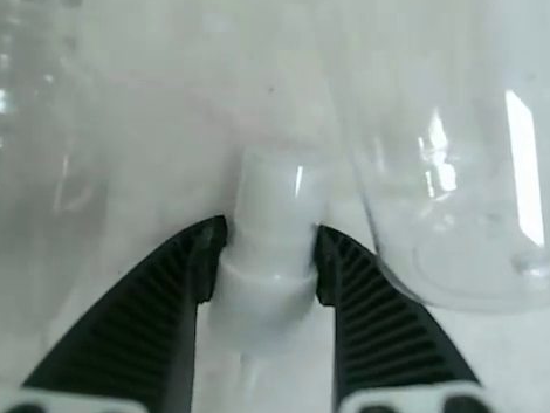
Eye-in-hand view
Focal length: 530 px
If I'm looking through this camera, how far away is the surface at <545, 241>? About 14.2 centimetres from the camera.
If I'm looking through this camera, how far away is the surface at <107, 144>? About 13.5 centimetres from the camera.
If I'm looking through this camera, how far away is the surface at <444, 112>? About 13.3 centimetres from the camera.
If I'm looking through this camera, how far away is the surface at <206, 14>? About 12.2 centimetres from the camera.
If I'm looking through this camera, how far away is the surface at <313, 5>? About 12.2 centimetres from the camera.
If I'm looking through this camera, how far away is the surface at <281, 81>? About 12.7 centimetres from the camera.
